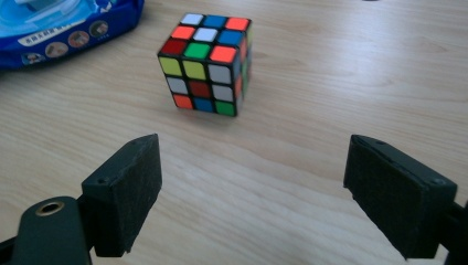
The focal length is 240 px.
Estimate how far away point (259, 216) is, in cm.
15.5
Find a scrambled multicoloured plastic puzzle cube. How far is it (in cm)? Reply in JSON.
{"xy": [205, 52], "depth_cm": 16.6}
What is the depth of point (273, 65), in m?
0.236
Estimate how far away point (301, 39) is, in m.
0.257
